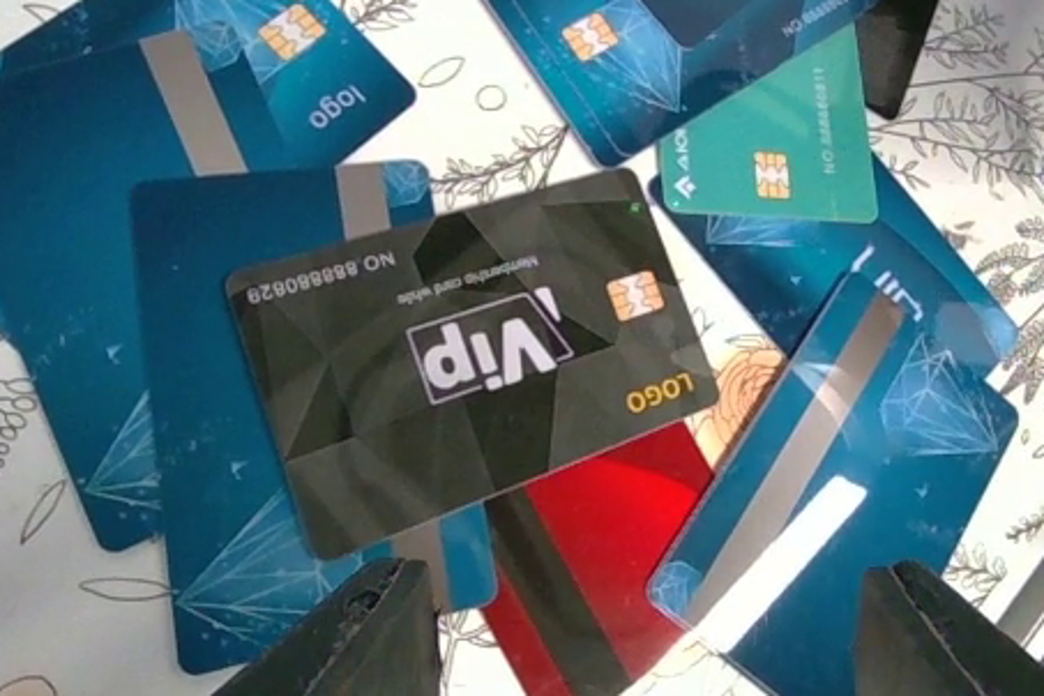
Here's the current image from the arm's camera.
[request] With the gripper camera view in mind, would the black Vip card at pixel (x=468, y=344) be narrower than 2 cm?
A. No
B. Yes
[reply] A
[request] When the blue diamond-print card at pixel (x=842, y=498) is moved to the black Vip card at pixel (x=468, y=344), does it go right or left in the photo?
A. left
B. right
[reply] A
[request] Must the teal card at pixel (x=768, y=155) go left or right to be in the horizontal centre of the picture?
A. left
B. right
[reply] A
[request] Moving the red card at pixel (x=584, y=524) toward the blue diamond-print card at pixel (x=842, y=498): is that a move to the left or to the right in this view?
A. left
B. right
[reply] B
[request] For reaching the teal card at pixel (x=768, y=155), does the blue diamond-print card at pixel (x=842, y=498) go up or down in the picture?
A. up
B. down
[reply] A
[request] In the image, to move the black Vip card at pixel (x=468, y=344) to the red card at pixel (x=584, y=524), is the direction down or up?
A. down
B. up
[reply] A
